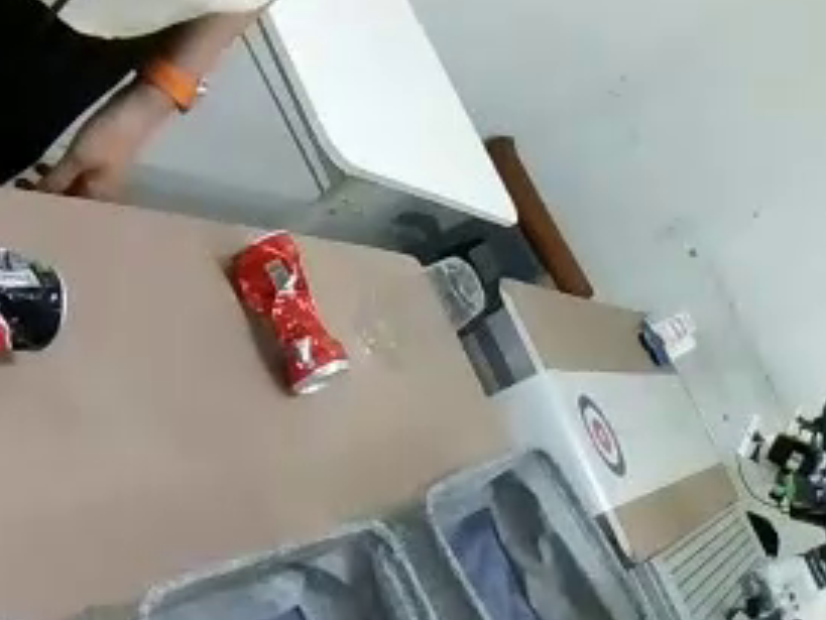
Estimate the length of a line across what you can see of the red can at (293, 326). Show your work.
Actual size ≈ 12.7 cm
Edges: (254, 240), (320, 386)
Size in pixels = sqrt((320 - 254)^2 + (386 - 240)^2) = 160 px
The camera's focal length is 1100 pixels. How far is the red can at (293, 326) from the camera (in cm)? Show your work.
Depth = focal length * actual size / size in pixels = 1100 * 12.7 / 160 = 87.3 cm
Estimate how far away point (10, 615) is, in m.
0.506
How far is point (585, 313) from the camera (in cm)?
249.9
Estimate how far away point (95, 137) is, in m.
0.856
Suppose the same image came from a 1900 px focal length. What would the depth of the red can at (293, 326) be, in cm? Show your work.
Depth = focal length * actual size / size in pixels = 1900 * 12.7 / 160 = 150.8 cm
